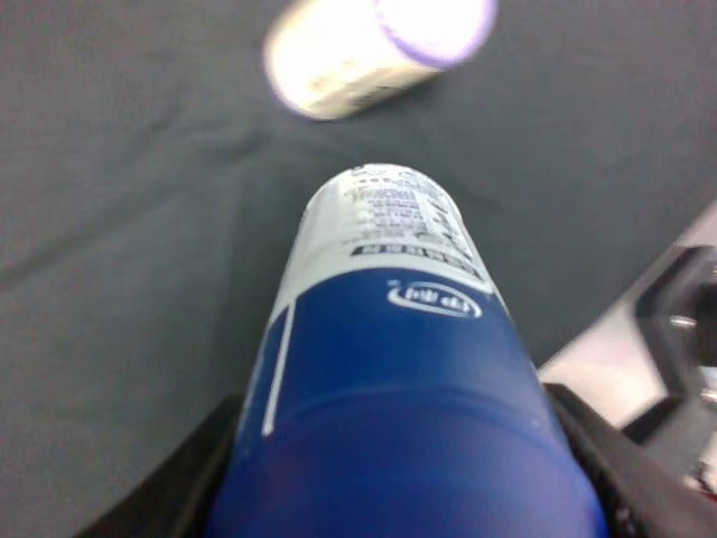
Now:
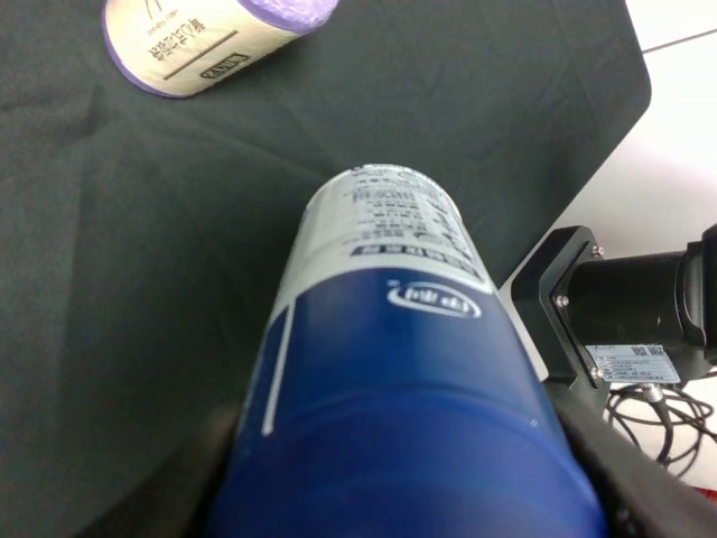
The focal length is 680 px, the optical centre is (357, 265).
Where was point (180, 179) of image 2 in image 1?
hidden
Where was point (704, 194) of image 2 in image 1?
out of view
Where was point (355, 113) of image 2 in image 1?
[484, 133]
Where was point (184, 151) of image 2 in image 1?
[328, 169]
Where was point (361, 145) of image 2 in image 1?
[488, 163]
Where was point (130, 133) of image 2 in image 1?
[285, 153]
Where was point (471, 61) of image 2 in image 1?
[602, 80]
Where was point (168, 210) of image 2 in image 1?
hidden
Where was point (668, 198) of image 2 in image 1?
out of view
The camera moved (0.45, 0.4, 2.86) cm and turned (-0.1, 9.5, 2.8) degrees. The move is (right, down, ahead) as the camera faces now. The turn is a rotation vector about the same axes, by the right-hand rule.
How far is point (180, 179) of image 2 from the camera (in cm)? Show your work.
Match in image 1: hidden, so can't triangulate
Estimated depth ≈ 30.7 cm
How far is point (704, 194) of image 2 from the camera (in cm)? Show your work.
Match in image 1: out of view, so can't triangulate
Estimated depth ≈ 73.1 cm
